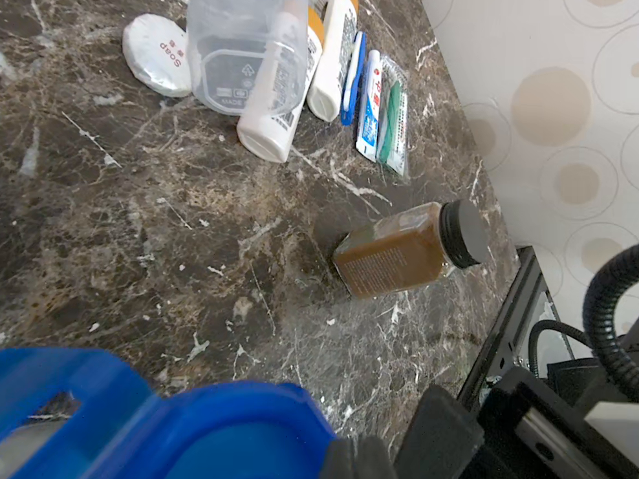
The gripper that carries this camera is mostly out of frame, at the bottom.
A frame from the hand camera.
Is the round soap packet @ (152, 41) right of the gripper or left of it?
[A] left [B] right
A
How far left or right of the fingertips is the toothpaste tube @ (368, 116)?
16 millimeters right
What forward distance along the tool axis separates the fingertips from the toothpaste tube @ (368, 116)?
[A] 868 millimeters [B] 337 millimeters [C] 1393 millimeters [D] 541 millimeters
B
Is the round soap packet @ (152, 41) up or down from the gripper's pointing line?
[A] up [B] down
A
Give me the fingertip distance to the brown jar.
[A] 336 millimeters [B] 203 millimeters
B
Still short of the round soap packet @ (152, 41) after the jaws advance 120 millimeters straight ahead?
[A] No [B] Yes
B
